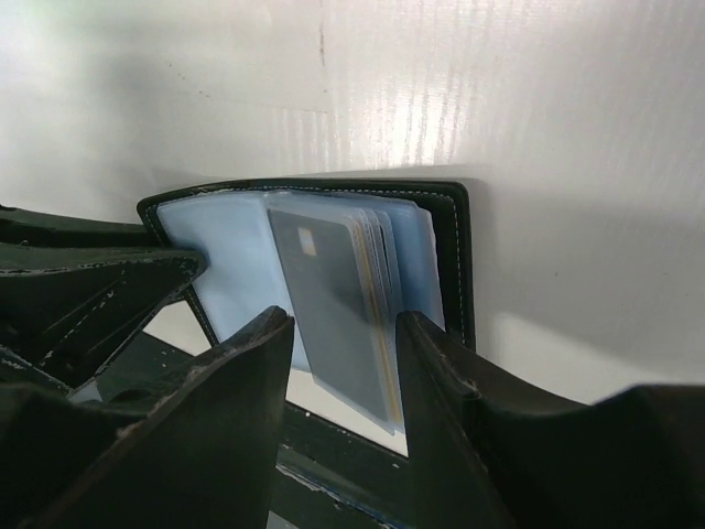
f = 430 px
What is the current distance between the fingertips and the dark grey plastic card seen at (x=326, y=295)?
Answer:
0.020 meters
